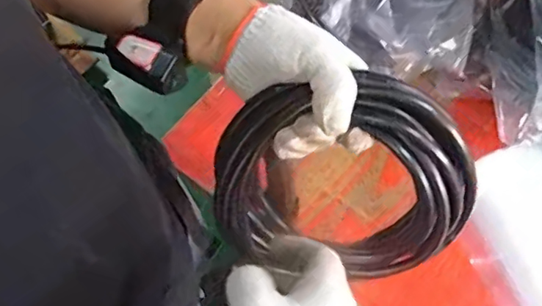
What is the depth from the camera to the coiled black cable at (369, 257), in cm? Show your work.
Opposite edges: (214, 173), (476, 173)
Actual span across the view ≈ 21.4 cm
Span in pixels = 476 - 214 = 262 px
Focal length ≈ 540 px
Distance = focal length · actual span / span in pixels = 540 · 21.4 / 262 = 44.1 cm
